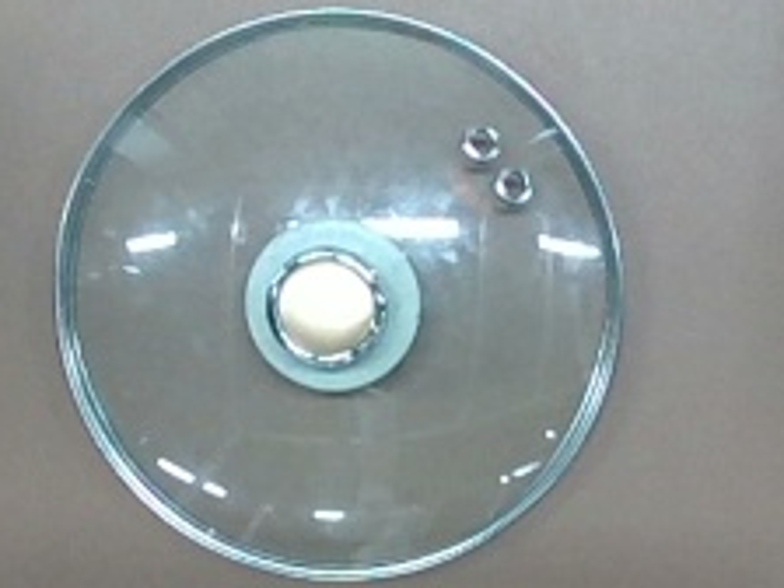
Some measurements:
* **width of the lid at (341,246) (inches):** 9.4
